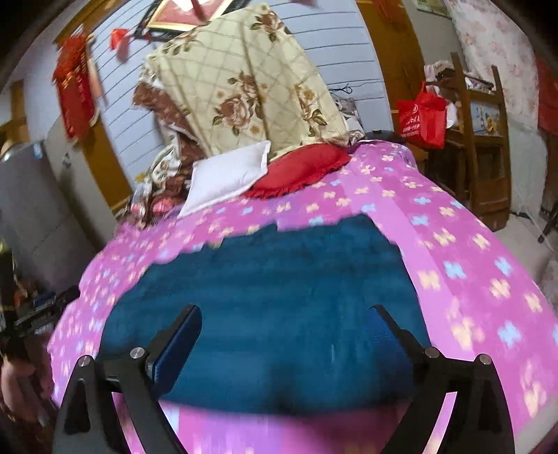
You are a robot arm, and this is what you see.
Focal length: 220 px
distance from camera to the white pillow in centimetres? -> 83.5 cm
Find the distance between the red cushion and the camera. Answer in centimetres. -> 73.6 cm
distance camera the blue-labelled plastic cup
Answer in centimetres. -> I don't see a blue-labelled plastic cup.
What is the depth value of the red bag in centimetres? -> 73.2 cm
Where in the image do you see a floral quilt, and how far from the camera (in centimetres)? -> (x=243, y=80), 81.2 cm
